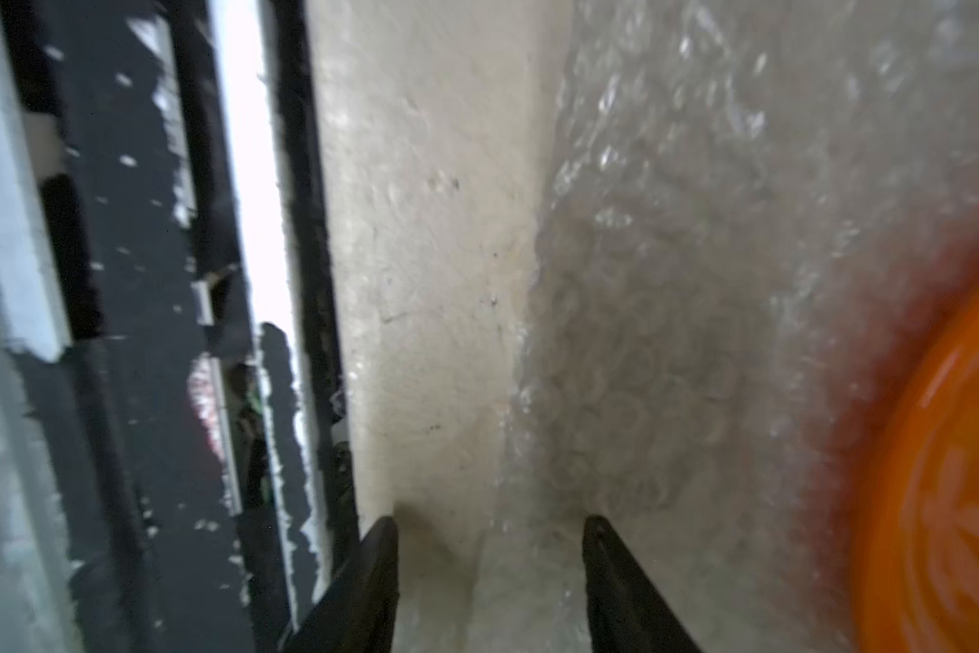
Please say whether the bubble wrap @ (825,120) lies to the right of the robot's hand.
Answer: yes
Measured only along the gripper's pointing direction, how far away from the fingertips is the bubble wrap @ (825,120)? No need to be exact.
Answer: 0.03 m
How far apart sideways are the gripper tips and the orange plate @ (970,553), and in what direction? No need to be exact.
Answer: 0.12 m right
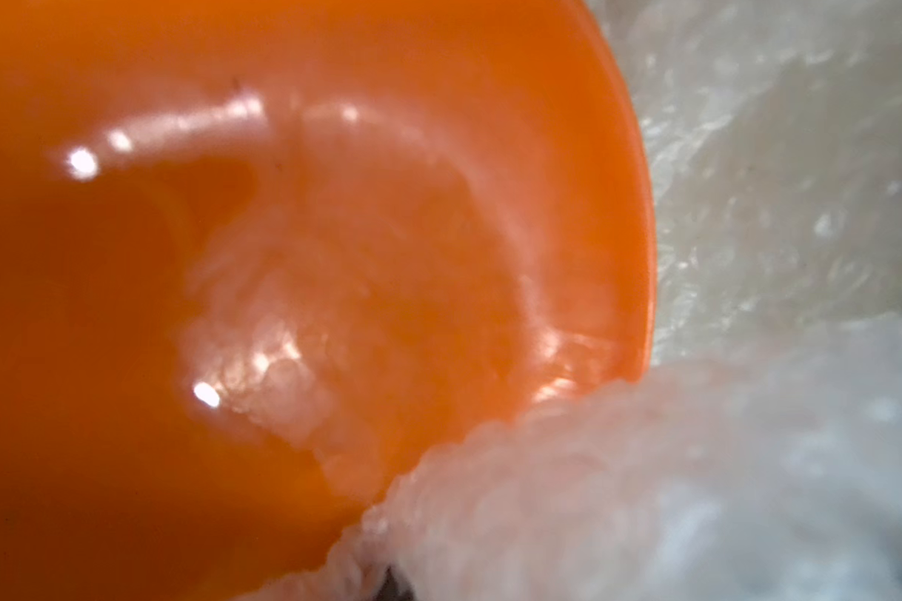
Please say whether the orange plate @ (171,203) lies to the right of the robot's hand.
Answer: no
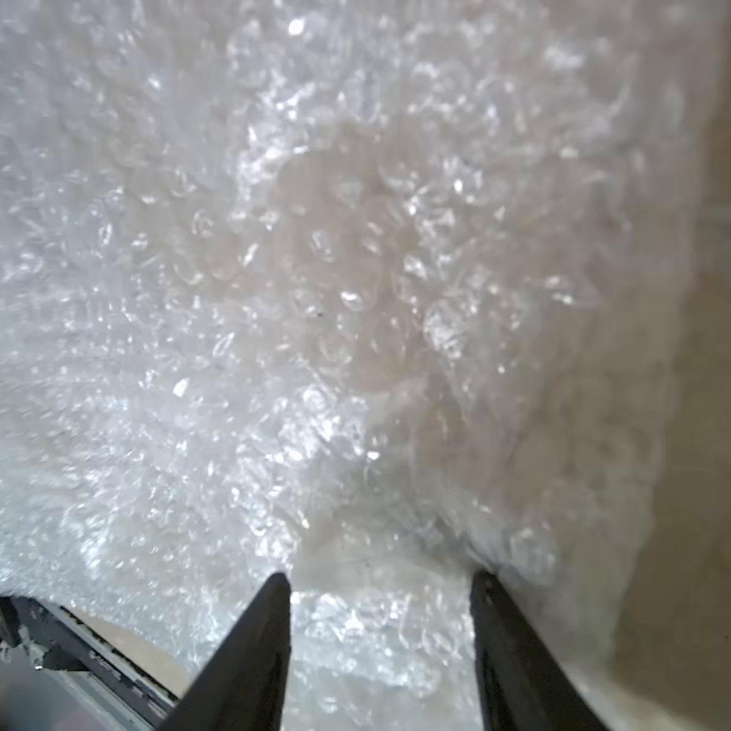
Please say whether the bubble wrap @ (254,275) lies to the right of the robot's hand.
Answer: no
